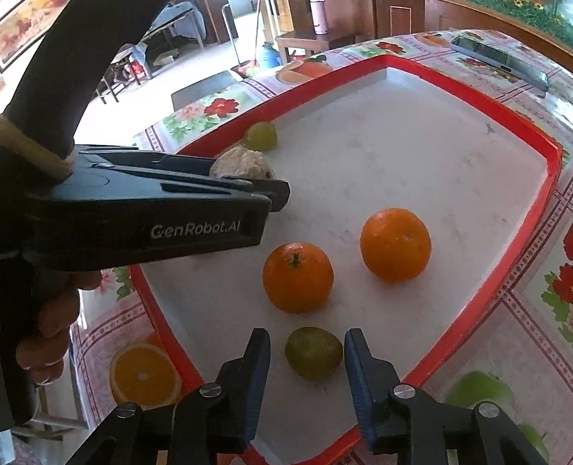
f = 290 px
Given 100 mm, is the point at 319,174 nearer the camera than that? Write 1 for yes and 0 for no. 0
Find the distance between the point at 87,411 and the point at 364,362. (in millimetres) 173 mm
what is distance of the point at 87,411 to the camera
(in millimetres) 123 mm
Tell me how far into the scene the point at 163,340 sits, measured from the camera. (in millimetres) 115 mm
